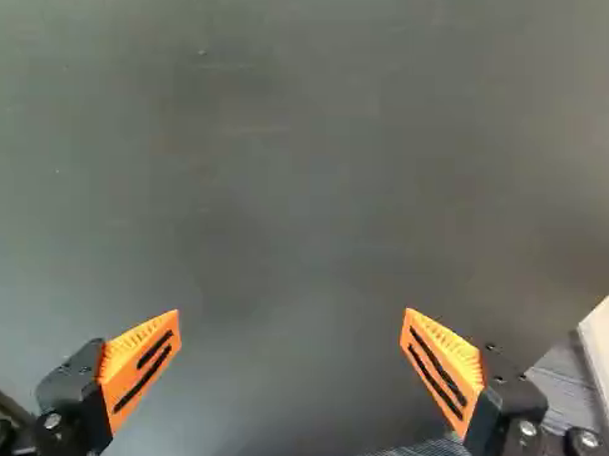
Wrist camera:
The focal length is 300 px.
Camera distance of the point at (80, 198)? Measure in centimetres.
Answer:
The depth is 19.3 cm.
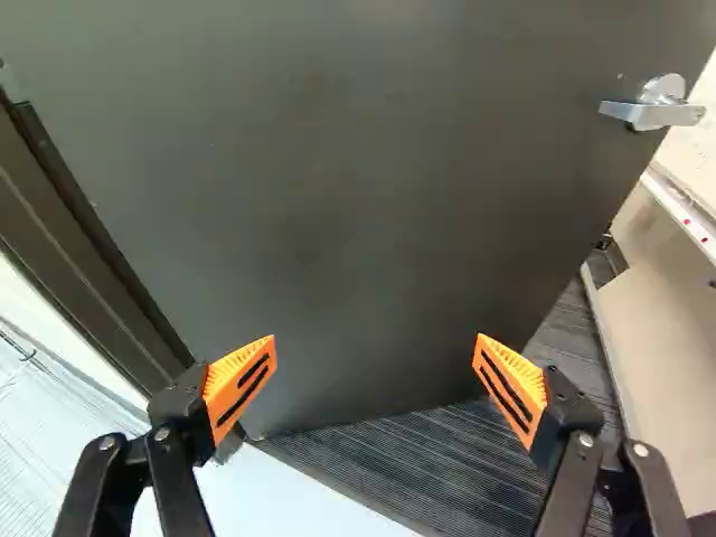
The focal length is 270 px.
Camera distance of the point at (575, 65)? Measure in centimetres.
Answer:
The depth is 32.9 cm.
